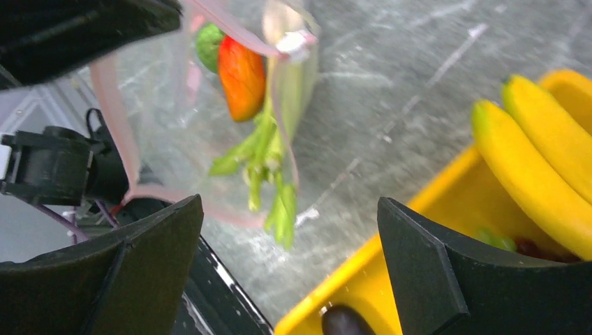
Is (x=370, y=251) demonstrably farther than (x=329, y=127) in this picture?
No

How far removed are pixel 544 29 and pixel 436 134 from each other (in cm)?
16.4

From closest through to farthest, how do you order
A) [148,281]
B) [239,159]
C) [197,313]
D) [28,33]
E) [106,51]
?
[148,281] < [28,33] < [106,51] < [239,159] < [197,313]

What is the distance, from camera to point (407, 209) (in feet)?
0.390

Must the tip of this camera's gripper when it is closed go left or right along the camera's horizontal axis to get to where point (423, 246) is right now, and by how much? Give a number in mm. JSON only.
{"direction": "right", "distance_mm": 43}

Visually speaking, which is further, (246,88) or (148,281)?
(246,88)

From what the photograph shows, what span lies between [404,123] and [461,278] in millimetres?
307

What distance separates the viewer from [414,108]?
357 millimetres

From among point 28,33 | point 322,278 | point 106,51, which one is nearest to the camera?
point 28,33

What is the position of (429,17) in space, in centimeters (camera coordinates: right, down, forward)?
(15.9, -18.4, 37.2)

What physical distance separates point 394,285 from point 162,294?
8.8 centimetres

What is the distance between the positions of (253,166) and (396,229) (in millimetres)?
171

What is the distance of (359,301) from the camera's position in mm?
331

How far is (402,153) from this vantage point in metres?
0.351

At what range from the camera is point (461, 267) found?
71 millimetres

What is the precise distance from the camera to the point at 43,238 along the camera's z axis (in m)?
0.479

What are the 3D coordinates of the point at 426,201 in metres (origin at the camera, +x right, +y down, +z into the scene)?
(0.115, 0.032, 0.276)

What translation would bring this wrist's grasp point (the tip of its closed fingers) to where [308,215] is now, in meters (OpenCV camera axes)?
(0.014, 0.041, 0.219)

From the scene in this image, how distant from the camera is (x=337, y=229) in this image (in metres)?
0.355

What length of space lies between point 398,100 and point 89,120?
0.473 m

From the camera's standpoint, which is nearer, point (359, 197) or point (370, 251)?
point (370, 251)

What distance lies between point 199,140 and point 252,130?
83 millimetres

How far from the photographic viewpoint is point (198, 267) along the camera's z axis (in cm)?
39.5

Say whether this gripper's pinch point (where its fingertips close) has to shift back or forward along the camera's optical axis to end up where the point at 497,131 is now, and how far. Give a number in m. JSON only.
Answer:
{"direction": "forward", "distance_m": 0.095}

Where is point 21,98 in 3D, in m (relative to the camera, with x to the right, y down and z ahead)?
(-0.518, -0.126, 0.554)

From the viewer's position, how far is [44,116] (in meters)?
0.529

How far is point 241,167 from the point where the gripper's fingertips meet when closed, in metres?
0.141
